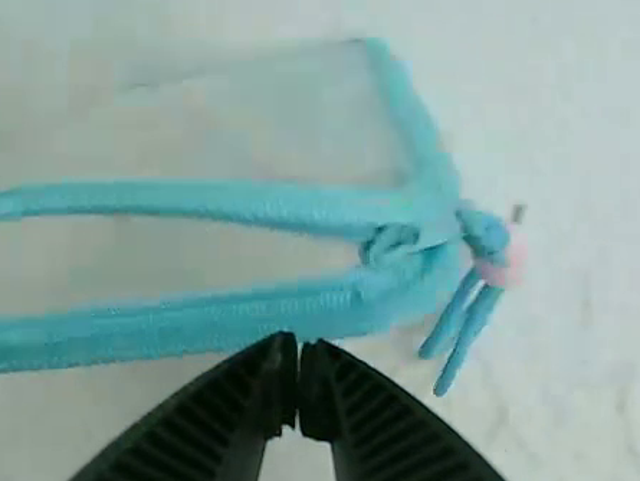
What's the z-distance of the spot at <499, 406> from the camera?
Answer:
roughly 27.9 cm
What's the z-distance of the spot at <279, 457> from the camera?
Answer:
roughly 30.2 cm
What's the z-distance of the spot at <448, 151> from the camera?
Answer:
roughly 29.1 cm
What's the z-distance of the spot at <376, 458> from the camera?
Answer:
roughly 9.7 cm
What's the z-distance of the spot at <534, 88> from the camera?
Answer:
roughly 28.3 cm
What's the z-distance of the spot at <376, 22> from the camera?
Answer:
roughly 30.3 cm
